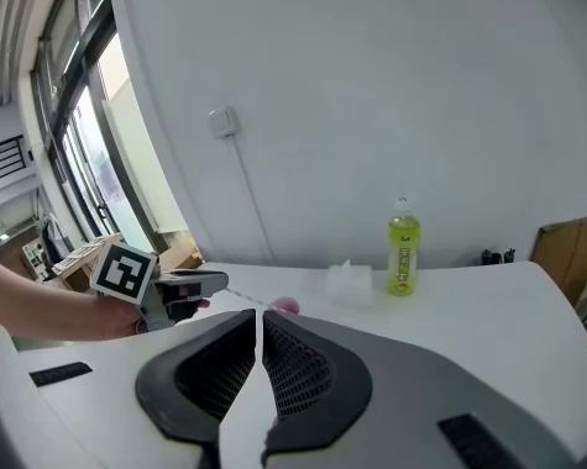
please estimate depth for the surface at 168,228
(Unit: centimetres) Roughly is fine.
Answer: Roughly 127 centimetres.
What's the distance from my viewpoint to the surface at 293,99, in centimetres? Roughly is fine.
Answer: Roughly 44 centimetres.
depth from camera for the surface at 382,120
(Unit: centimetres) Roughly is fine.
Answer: Roughly 42 centimetres.
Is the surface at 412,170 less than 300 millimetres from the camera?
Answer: No.
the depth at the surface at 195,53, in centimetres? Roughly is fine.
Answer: Roughly 39 centimetres.
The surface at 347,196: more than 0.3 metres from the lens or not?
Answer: Yes.
